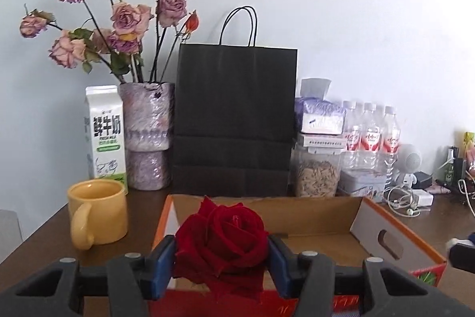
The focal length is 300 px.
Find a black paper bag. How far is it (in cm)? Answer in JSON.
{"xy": [234, 116], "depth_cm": 61.8}
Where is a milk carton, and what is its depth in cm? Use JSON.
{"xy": [106, 137], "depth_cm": 57.0}
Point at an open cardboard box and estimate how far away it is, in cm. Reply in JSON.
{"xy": [397, 241], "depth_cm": 36.1}
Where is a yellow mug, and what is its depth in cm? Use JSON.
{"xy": [99, 215], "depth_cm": 40.5}
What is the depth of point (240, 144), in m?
0.63
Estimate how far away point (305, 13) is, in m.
0.65
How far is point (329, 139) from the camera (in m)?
0.59
